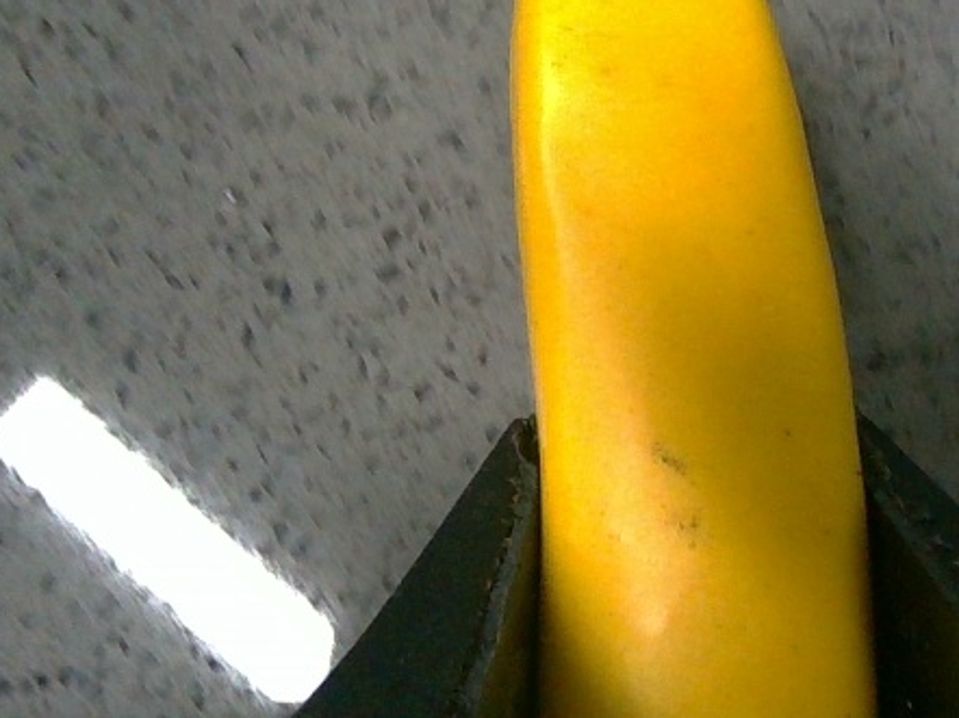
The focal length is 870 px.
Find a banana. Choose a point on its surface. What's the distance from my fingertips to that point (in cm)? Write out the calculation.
Where the fingertips would meet: pixel (650, 438), depth ≈ 10.0 cm
Banana: pixel (704, 612), depth ≈ 7.1 cm
Forward = object depth − fingertip depth = 7.1 − 10.0 = -2.9 cm
Right of the fingertips ≈ 0.2 cm
Down from the fingertips ≈ 0.8 cm
Straight-line distance = √(forward² + right² + down²) = √((-2.9)² + 0.2² + 0.8²) = 3.0 cm
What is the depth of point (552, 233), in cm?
8.2
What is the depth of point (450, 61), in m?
0.132
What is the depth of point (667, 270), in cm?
7.9
